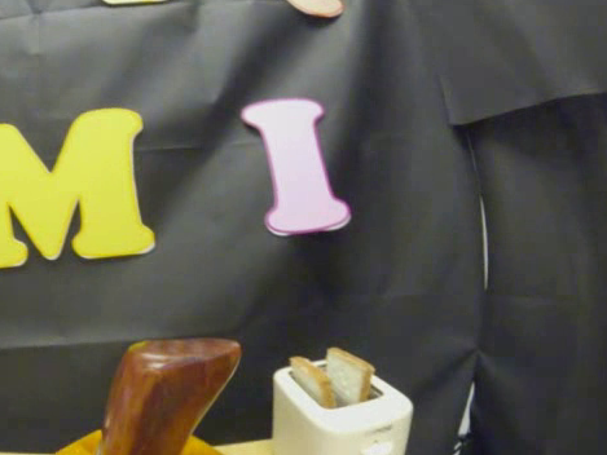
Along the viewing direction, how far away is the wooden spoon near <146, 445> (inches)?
3.4 inches
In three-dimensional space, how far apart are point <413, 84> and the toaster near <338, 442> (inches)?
36.2 inches
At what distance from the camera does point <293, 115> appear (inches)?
33.2 inches
